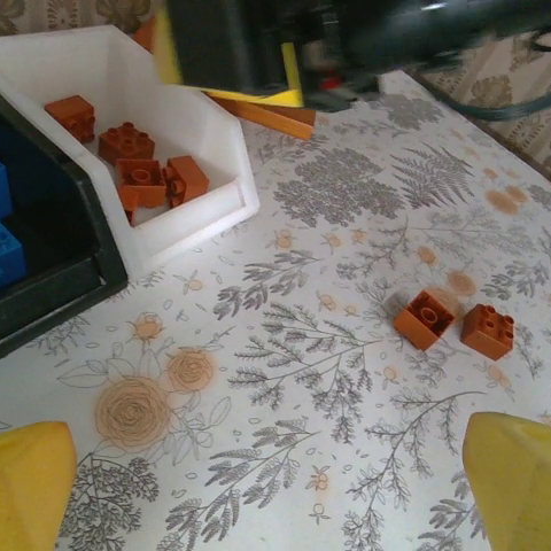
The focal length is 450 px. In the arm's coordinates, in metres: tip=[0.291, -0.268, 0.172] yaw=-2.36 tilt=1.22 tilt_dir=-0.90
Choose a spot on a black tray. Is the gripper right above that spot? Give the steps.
Black tray: at (16, 327)
Going straight down, the gripper lands: below the image
Error right in the image ≈ -0.094 m
Error up in the image ≈ 0.092 m
Image right, in the arm's axes = (cos(yaw), sin(yaw)) = (cos(-2.36), sin(-2.36)) = (-0.710, -0.704)
Image up, in the arm's axes = (-sin(yaw), cos(yaw)) = (0.704, -0.710)
Move = error right × image right + error up × image up = -0.094 × (-0.710, -0.704) + 0.092 × (0.704, -0.710) = (0.132, 0.001) m
Goal = tip + move = (0.291, -0.268) + (0.132, 0.001) = (0.423, -0.267) m
Length of the move = √(0.132² + 0.001²) = 0.132 m
Lined up (within 0.02 m)? 0.132 ≥ 0.02, so no
